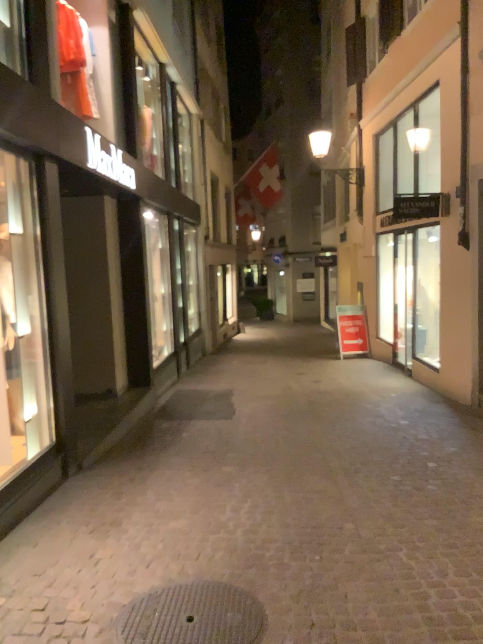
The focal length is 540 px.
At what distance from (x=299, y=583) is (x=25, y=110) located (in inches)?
137

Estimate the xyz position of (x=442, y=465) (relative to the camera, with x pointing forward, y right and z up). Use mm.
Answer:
(4527, 1693, -1259)

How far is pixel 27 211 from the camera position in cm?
410

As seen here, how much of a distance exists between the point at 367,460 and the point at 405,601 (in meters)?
2.09

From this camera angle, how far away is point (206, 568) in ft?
9.90

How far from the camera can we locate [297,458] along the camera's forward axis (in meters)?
4.89

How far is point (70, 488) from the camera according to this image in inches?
165

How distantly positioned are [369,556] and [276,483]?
1.25 metres

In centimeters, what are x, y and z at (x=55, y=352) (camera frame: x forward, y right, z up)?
(445, -152, -31)

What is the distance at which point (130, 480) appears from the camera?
438 cm

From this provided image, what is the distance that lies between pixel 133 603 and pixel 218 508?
46.7 inches

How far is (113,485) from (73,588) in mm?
1438

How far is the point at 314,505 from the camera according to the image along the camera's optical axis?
12.6 ft

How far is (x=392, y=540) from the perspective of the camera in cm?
330

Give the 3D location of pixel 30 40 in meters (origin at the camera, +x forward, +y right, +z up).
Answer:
(4.15, -1.61, 2.11)

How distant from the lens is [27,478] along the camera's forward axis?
382cm

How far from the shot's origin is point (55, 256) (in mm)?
4398
